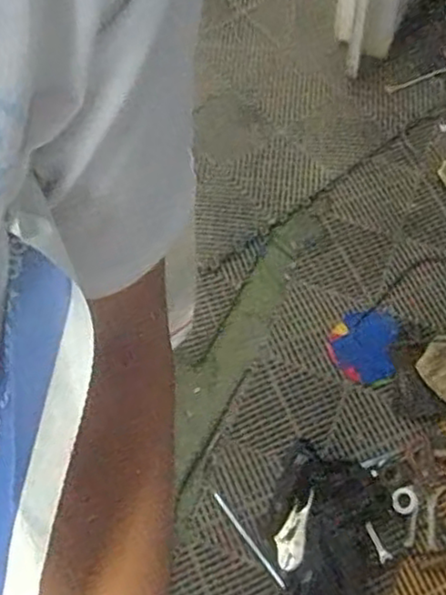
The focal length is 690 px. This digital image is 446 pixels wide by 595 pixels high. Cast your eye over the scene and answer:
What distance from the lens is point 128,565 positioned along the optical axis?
35.0cm

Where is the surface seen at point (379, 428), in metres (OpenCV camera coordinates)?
(0.318, 0.265, 1.372)

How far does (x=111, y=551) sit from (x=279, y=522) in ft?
3.317

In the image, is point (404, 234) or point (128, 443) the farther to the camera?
point (404, 234)

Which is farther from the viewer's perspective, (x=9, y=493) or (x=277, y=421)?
(x=277, y=421)

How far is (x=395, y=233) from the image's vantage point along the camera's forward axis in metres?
1.586

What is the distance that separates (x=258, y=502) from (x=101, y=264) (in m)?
1.112

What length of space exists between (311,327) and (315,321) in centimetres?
1.9

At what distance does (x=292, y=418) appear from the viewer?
4.594 ft

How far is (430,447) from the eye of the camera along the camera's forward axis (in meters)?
1.337

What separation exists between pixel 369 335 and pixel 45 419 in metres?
1.239

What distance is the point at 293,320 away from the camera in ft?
4.997

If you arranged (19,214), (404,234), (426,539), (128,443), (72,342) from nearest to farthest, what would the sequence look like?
(19,214) → (72,342) → (128,443) → (426,539) → (404,234)

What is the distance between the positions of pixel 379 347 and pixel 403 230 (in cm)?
31.3

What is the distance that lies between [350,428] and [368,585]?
0.967 feet

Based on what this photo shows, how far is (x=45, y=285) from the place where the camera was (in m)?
0.279

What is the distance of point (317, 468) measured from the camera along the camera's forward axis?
4.381 ft

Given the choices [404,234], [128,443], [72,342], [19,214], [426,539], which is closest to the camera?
[19,214]

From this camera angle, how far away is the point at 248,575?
127.4cm

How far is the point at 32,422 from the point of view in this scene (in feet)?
0.953

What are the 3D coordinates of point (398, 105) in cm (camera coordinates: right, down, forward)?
(44.3, -48.4, 169.2)

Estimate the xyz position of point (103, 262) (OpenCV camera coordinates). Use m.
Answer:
(-0.050, -0.015, 0.297)

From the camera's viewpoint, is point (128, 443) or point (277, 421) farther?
point (277, 421)
